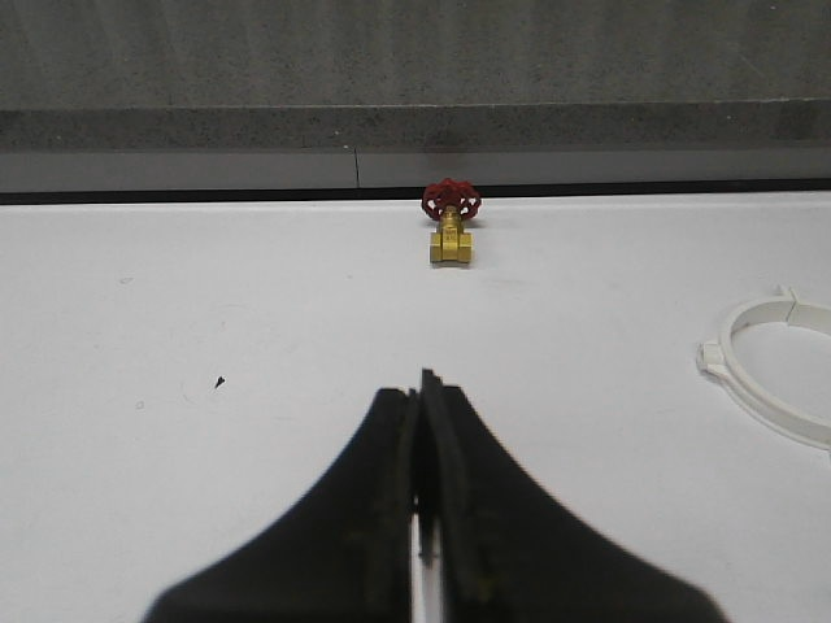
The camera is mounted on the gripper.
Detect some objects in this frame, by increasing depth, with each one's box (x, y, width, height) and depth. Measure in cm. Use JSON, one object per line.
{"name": "white plastic ring", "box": [697, 288, 134, 161], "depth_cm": 43.4}
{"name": "brass valve with red handle", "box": [422, 178, 60, 85], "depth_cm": 56.6}

